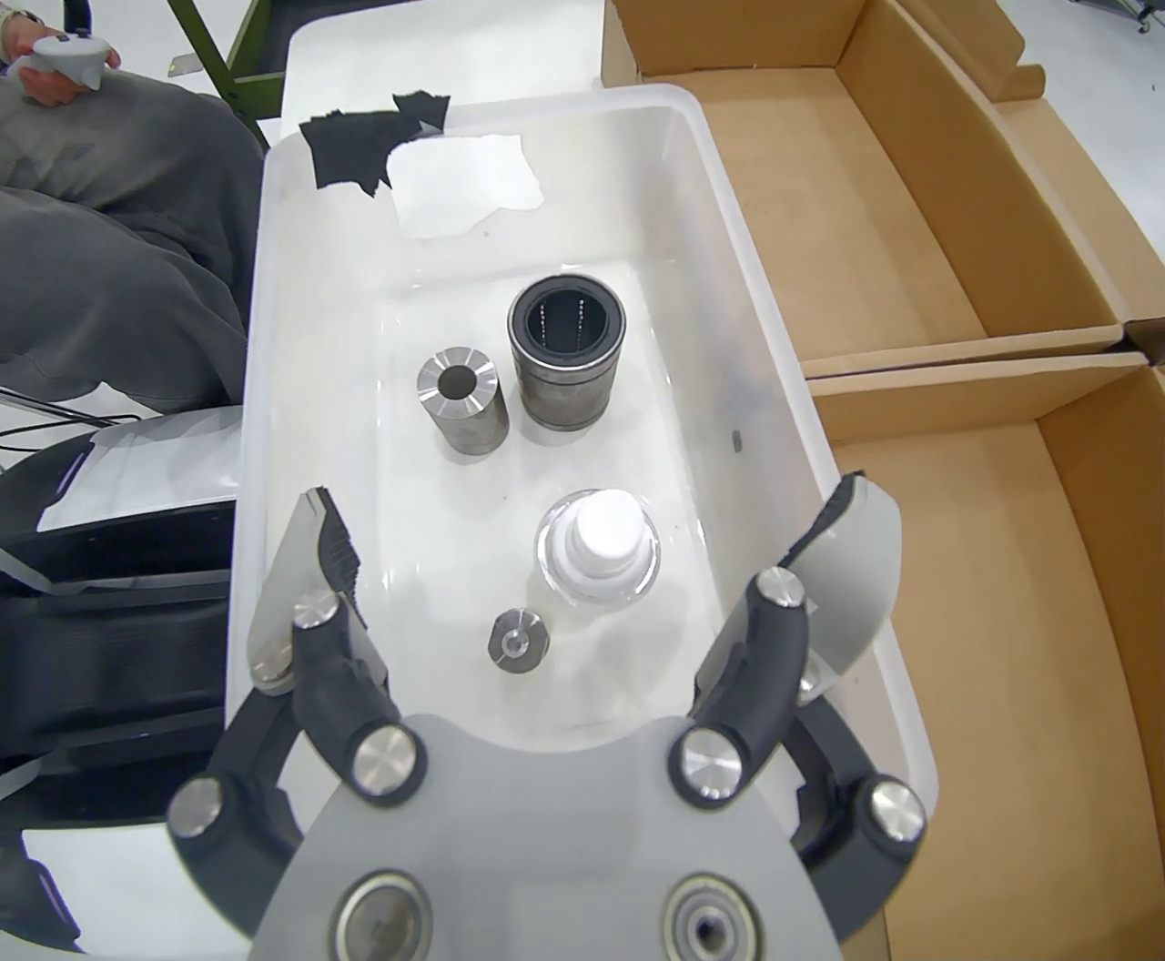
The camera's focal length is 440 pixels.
The white paper scrap at column 465, row 187 and the small hex nut at column 519, row 642 differ in depth, and the closer of them is the small hex nut.
Width-wise, the small hex nut at column 519, row 642 comes in at 2.3 centimetres.
The segment joining the small hex nut at column 519, row 642 and the black bore at column 568, row 357 has a length of 11.9 centimetres.
